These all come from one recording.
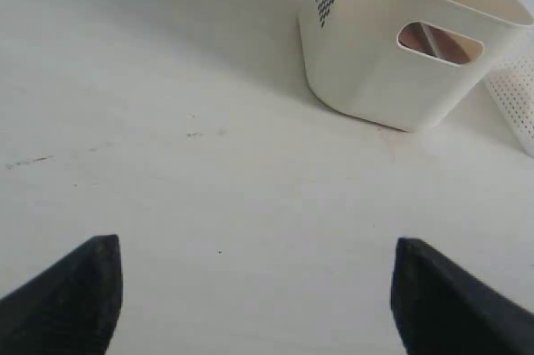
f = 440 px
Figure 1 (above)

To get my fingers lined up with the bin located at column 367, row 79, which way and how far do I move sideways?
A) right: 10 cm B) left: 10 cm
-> A
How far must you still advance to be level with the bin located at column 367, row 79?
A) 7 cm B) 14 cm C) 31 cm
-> C
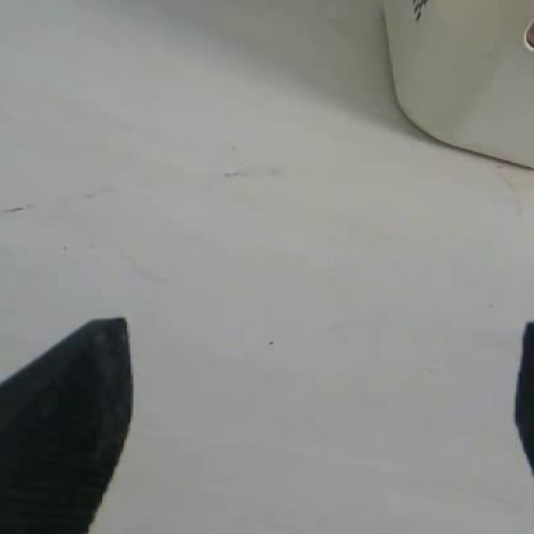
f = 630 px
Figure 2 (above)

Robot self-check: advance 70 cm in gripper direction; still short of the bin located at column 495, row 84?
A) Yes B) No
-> B
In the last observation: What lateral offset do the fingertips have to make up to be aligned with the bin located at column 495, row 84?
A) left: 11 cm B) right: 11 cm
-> B
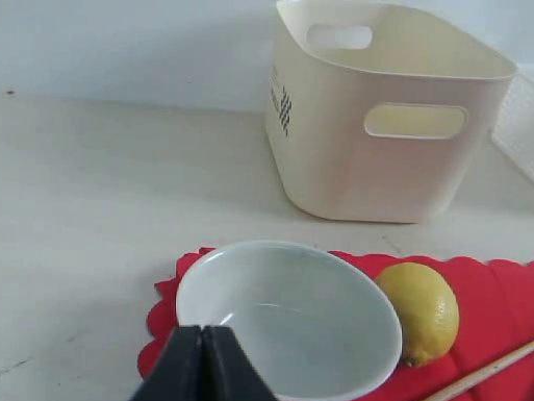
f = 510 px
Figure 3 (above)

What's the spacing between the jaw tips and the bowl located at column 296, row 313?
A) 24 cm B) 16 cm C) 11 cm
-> A
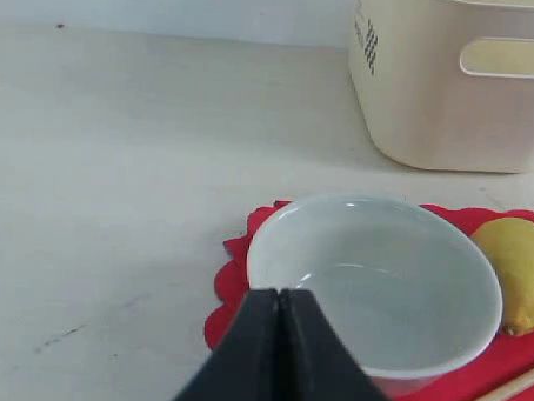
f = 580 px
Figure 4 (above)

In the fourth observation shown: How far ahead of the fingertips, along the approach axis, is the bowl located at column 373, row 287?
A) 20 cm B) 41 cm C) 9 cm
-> A
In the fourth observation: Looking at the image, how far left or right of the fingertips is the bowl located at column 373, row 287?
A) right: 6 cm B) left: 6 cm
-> A
